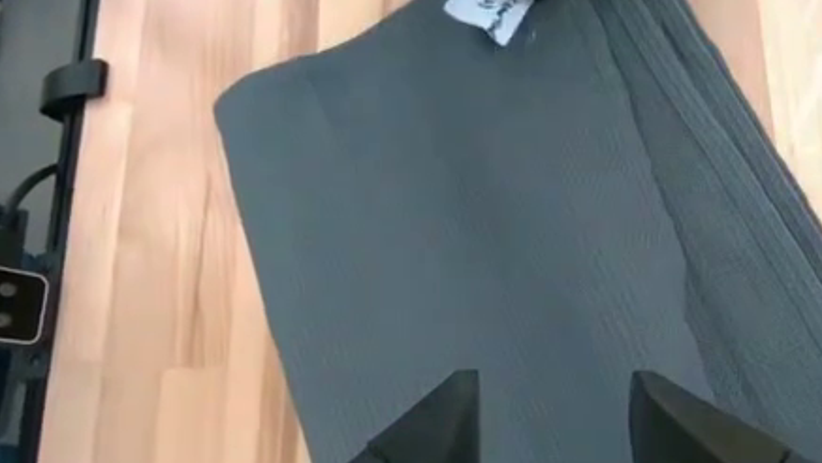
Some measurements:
TCP approach offset of the tag seen at (491, 0)	0.239m
TCP approach offset of the towel seen at (520, 270)	0.172m
end effector lateral offset to the tag seen at (491, 0)	0.017m to the left
end effector lateral offset to the towel seen at (520, 270)	0.003m to the left
